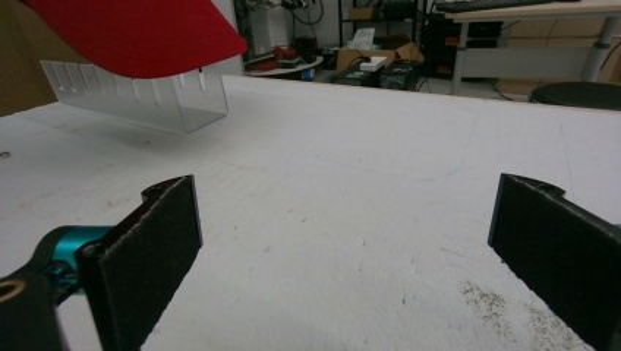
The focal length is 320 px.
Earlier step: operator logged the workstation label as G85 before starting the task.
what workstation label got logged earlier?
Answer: The logged workstation label was G85.
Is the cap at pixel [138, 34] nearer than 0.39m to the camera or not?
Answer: yes
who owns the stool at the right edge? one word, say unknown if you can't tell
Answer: Unknown
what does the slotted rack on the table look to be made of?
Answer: clear plastic, probably acrylic
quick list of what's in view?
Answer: red cap-like item, clear slotted rack, white table, black gripper fingers, boxes, stool, desk
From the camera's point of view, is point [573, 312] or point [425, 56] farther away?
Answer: point [425, 56]
